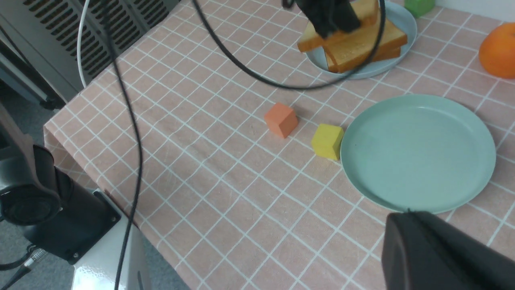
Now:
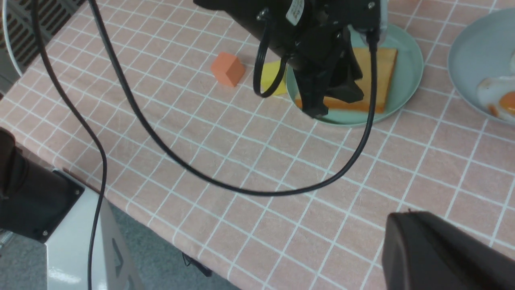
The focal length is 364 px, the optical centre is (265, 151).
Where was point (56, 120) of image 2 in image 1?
[107, 139]
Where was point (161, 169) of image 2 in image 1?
[198, 211]
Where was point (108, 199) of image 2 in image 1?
[142, 231]
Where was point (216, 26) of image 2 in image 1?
[276, 72]
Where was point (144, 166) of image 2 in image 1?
[182, 204]
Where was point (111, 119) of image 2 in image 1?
[160, 148]
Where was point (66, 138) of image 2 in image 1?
[114, 160]
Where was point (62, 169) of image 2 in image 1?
[103, 191]
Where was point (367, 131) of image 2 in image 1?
hidden
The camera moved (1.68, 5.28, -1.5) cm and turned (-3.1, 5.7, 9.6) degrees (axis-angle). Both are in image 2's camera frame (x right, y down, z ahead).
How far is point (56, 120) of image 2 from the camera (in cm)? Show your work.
Match in image 1: (107, 139)
Lens distortion: small
With the camera's turn undone = (107, 139) rotated by (3.1, -5.7, -9.6) degrees = (60, 149)
Parallax in y = 149 - 120 = 29 px
Pixels from centre = 149 - 151 = -2 px
Depth = (focal length * move down - pixels from centre * move ahead) / parallax = (364 * 5.28 - (-2) * (-1.5)) / 29 = (1921.92 - 3) / 29 = 1918.92 / 29 = 66.2 cm
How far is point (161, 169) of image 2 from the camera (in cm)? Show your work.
Match in image 1: (198, 211)
Lens distortion: small
With the camera's turn undone = (198, 211) rotated by (3.1, -5.7, -9.6) degrees = (170, 206)
Parallax in y = 206 - 169 = 37 px
Pixels from centre = 206 - 151 = 55 px
Depth = (focal length * move down - pixels from centre * move ahead) / parallax = (364 * 5.28 - 55 * (-1.5)) / 37 = (1921.92 - (-82.5)) / 37 = 2004.42 / 37 = 54.2 cm
